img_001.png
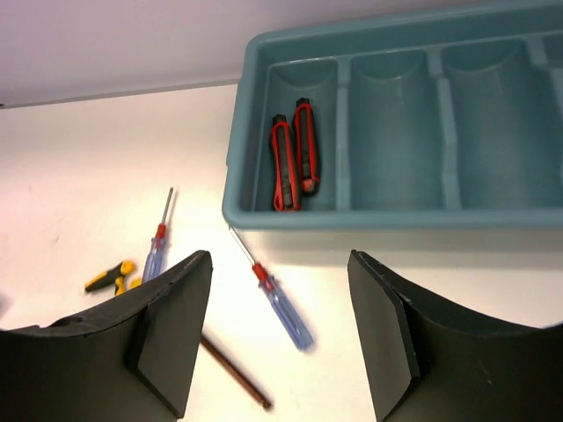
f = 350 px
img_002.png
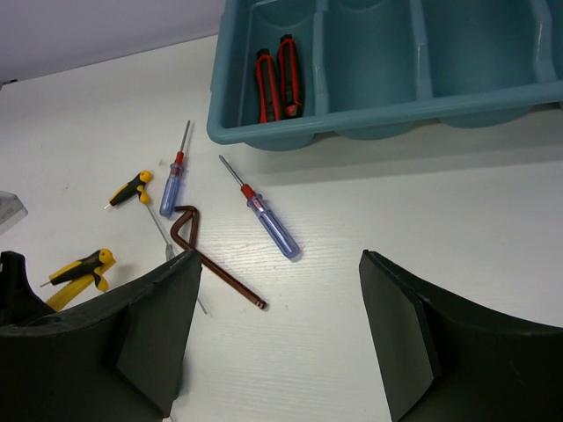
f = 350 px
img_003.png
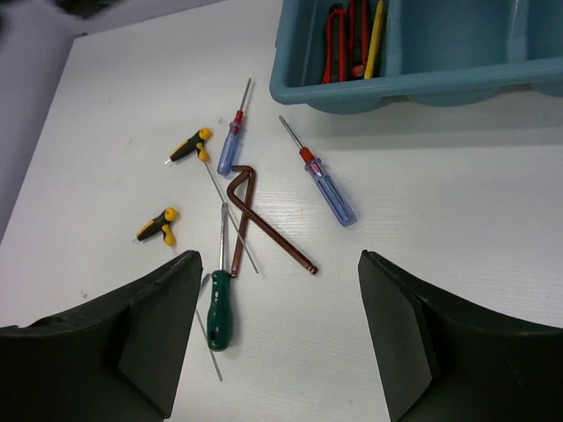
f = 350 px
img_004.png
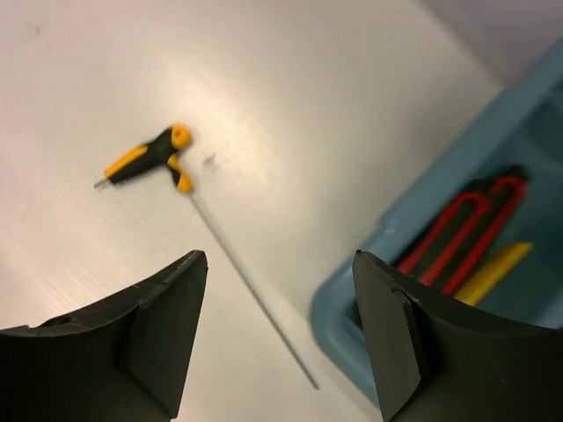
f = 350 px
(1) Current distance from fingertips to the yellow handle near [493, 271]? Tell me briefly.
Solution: I'd put it at 22.7 cm.
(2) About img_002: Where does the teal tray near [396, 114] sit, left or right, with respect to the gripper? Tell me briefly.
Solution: Right, no doubt.
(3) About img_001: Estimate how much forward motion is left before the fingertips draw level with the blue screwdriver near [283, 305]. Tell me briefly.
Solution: About 10.5 cm.
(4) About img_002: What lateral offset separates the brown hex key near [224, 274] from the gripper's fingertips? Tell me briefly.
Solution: 6.8 cm to the left, more or less.
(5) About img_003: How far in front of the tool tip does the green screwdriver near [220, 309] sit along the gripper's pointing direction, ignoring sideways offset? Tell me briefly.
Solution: Approximately 10.4 cm.
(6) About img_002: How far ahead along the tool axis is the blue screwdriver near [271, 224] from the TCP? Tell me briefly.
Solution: 18.9 cm more.
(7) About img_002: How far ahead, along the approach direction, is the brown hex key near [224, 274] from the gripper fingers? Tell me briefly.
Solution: Close to 14.2 cm.
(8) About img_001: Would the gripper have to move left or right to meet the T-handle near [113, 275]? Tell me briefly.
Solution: The T-handle near [113, 275]? left.
